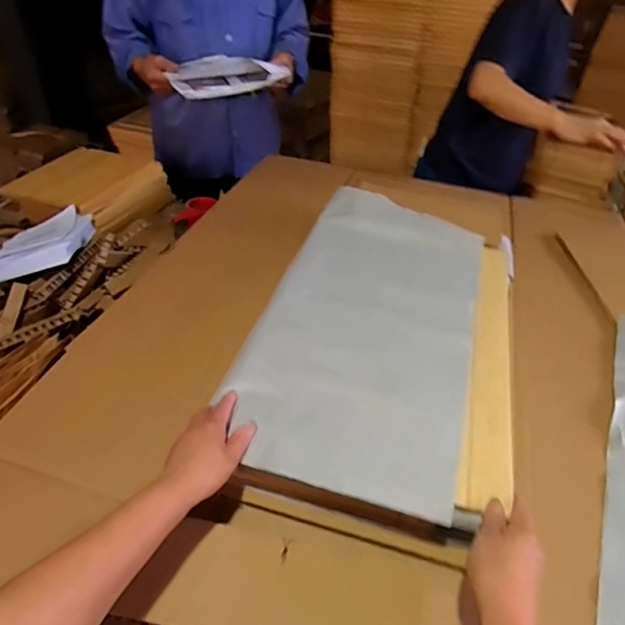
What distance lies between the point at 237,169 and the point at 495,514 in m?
1.336

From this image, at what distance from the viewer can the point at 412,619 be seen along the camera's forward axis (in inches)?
19.18

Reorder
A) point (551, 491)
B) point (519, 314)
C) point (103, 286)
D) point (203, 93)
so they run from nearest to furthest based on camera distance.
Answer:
point (551, 491)
point (519, 314)
point (103, 286)
point (203, 93)

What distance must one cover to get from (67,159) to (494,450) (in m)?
1.291

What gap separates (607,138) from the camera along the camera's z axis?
1.009m

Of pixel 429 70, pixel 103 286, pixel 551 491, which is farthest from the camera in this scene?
pixel 429 70

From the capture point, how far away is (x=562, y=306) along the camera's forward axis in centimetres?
86.9

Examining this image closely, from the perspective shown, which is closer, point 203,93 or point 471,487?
point 471,487

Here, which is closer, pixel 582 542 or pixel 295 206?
pixel 582 542

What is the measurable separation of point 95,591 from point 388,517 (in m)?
0.309

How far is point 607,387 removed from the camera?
72.3cm

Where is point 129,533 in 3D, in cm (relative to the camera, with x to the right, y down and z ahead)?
(-15.4, 18.7, 41.3)

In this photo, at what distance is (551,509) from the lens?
0.588 metres

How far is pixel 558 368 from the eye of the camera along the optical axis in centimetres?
76.2

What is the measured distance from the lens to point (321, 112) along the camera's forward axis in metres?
2.163

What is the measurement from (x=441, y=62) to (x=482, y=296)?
4.478 feet

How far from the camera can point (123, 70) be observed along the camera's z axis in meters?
1.404

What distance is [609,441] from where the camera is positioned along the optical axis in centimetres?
65.5

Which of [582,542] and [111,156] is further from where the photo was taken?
[111,156]

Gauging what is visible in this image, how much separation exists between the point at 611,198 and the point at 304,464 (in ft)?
5.904

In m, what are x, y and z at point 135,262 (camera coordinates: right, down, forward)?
(-0.365, -0.104, 1.011)

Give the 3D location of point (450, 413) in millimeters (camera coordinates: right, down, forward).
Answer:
(174, 127, 618)

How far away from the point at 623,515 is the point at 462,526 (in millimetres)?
239
